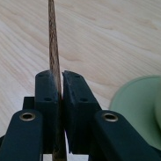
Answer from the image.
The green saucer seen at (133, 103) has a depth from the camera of 213 mm.
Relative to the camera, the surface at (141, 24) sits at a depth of 337 mm.
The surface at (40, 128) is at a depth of 65 mm.
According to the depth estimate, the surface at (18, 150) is 54 mm from the camera.
